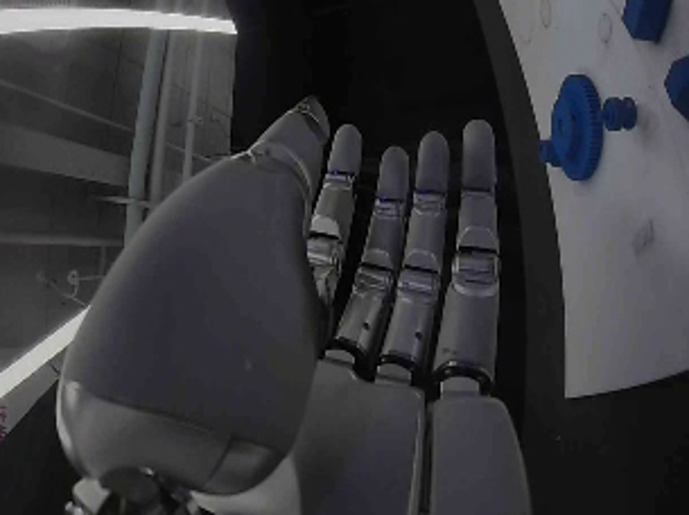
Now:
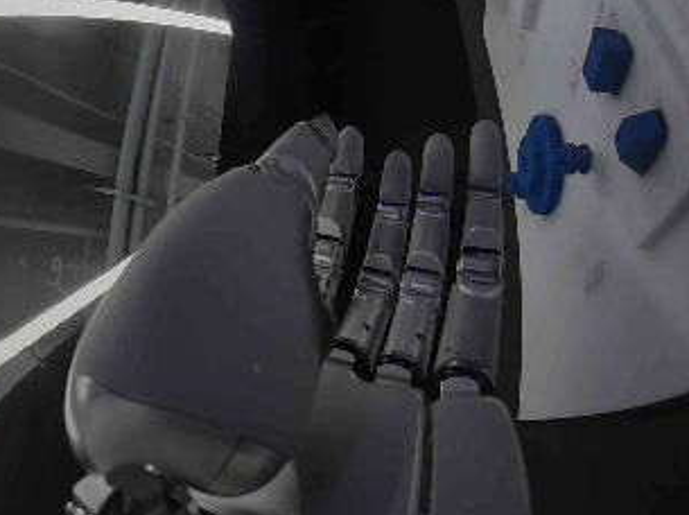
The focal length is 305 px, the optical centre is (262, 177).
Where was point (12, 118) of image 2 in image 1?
[21, 135]
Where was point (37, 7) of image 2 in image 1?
[39, 23]
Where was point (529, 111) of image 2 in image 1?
[560, 73]
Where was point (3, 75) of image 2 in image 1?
[9, 94]
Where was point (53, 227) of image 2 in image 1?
[67, 240]
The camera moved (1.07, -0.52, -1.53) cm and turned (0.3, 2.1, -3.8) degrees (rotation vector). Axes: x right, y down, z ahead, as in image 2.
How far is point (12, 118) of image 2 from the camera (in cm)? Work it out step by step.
In image 1: (21, 135)
Lens distortion: too large to triangulate
Estimated depth ≈ 158.0 cm
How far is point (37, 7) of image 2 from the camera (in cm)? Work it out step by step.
In image 1: (39, 23)
Lens distortion: too large to triangulate
Estimated depth ≈ 118.2 cm
